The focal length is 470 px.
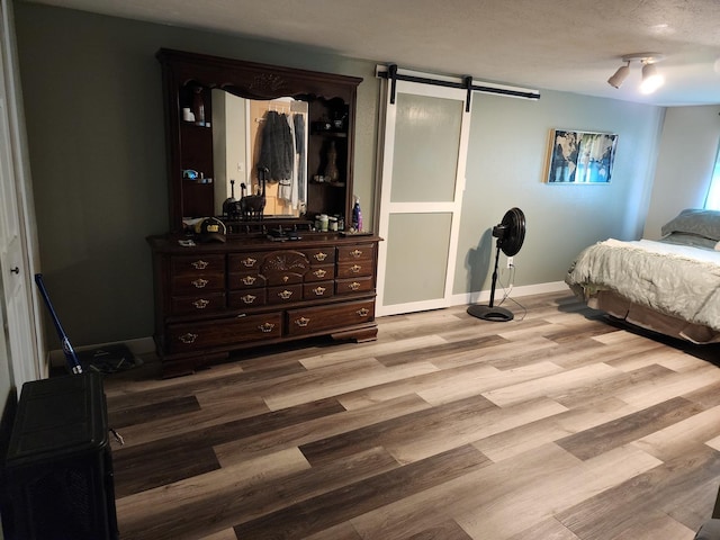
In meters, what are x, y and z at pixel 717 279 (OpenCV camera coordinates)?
(2.74, 0.07, 3.60)

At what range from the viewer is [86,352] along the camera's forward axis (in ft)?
10.3

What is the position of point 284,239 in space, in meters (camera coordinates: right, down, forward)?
(-0.53, -0.22, 3.31)

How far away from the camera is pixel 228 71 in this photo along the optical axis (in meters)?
3.06

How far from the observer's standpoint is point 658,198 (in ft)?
19.2

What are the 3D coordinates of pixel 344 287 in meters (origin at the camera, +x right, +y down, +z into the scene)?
(-0.12, 0.13, 3.61)

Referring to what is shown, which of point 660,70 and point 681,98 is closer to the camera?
point 660,70

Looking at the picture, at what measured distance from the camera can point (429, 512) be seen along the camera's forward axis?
2016 millimetres

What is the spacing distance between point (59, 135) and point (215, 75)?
1013 mm

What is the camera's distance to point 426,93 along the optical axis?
4062mm

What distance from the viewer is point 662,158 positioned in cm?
578

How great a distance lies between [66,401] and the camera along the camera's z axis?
1.58 metres

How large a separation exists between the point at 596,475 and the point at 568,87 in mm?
3677

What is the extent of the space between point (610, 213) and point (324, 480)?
5005 millimetres

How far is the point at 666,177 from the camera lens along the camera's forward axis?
18.9 feet

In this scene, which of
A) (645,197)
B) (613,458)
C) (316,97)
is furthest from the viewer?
(645,197)

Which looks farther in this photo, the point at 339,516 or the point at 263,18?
the point at 263,18

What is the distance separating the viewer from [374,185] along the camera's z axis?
161 inches

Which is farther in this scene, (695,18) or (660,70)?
(660,70)

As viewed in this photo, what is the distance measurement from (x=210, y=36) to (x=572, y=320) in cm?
394

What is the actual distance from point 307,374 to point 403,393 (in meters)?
0.66

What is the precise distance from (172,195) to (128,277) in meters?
0.65

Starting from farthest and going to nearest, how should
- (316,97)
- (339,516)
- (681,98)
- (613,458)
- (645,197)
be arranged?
(645,197) → (681,98) → (316,97) → (613,458) → (339,516)
